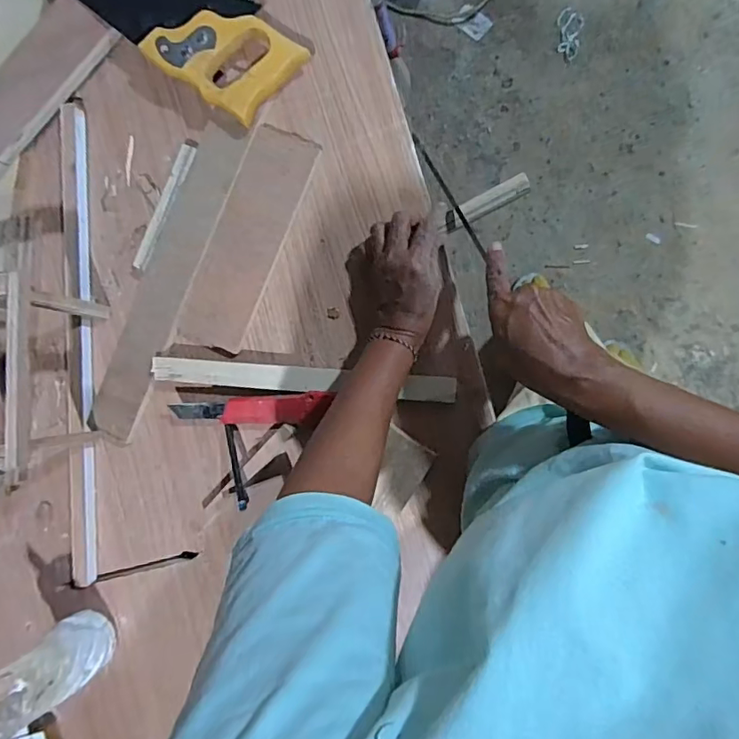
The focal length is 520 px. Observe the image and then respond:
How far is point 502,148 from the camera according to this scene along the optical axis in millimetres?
1160

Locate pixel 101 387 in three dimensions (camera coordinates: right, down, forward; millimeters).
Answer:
(-280, 16, 567)

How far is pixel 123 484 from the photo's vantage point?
1.902 ft

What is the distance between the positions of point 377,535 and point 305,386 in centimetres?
21.2

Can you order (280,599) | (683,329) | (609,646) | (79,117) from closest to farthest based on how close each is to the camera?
(609,646)
(280,599)
(79,117)
(683,329)

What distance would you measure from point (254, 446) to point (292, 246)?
20.9 centimetres

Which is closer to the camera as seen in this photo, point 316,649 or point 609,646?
point 609,646

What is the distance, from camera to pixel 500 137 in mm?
1159

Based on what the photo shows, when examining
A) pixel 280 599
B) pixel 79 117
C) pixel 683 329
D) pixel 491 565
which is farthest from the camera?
pixel 683 329

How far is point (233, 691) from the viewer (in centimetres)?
22.5

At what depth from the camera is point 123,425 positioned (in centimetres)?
56.5

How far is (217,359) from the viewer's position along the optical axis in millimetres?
542

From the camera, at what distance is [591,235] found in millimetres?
1138

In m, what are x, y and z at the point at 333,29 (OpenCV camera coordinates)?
(-0.035, -0.341, 0.498)

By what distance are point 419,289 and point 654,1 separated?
3.728 feet

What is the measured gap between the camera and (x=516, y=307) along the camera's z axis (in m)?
0.368

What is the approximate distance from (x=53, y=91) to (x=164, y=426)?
1.230 feet

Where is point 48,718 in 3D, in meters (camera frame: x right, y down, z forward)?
(-0.341, 0.370, 0.604)

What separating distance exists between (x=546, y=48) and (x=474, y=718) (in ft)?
4.373

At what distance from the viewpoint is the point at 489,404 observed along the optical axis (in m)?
0.489

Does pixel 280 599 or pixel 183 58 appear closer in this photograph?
pixel 280 599

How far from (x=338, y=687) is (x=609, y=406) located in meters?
0.222

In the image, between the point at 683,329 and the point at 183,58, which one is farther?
the point at 683,329
